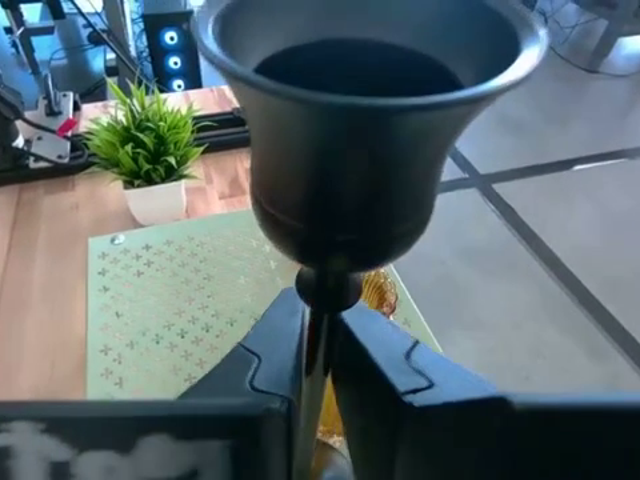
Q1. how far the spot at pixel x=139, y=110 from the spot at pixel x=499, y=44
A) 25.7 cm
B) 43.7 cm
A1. B

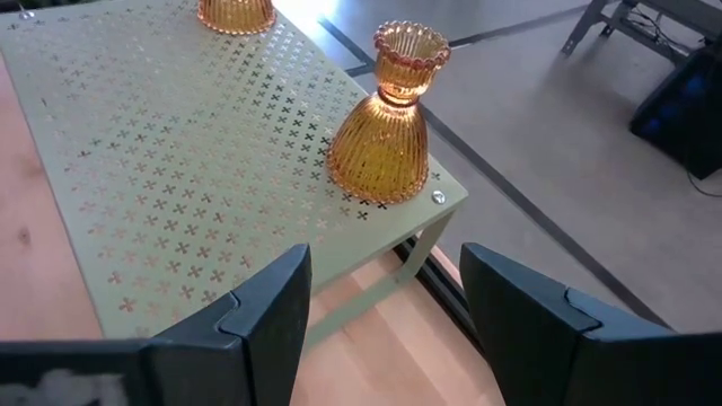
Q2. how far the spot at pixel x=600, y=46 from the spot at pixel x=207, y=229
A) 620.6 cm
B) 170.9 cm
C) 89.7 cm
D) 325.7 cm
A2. D

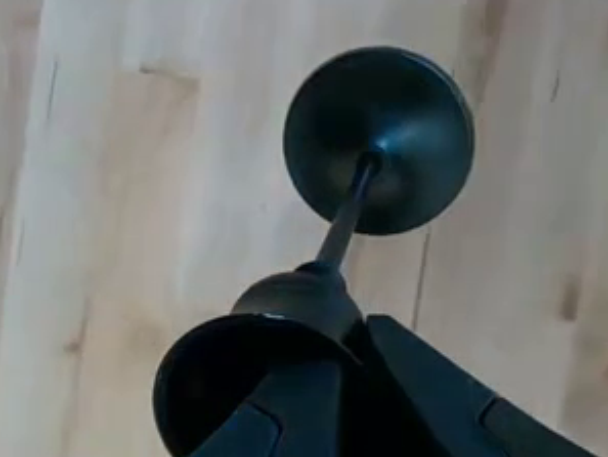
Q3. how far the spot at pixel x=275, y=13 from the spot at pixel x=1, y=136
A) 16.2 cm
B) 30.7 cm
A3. A

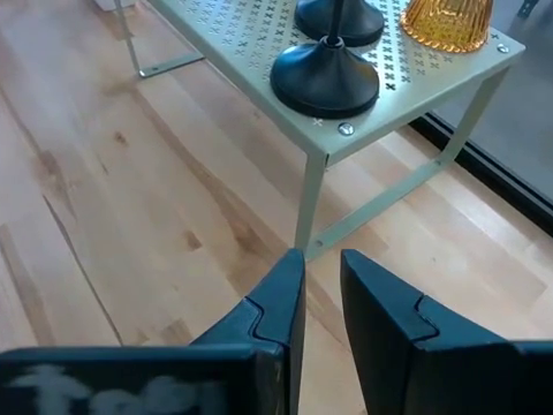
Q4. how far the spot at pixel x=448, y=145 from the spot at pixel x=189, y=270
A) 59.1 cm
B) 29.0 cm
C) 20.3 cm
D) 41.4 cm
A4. B

